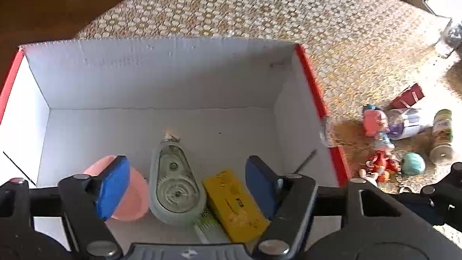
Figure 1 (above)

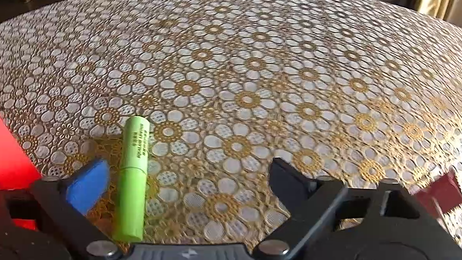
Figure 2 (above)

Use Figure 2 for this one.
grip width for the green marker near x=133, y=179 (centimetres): 1.7
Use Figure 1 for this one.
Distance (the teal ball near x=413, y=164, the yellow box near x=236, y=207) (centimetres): 24.9
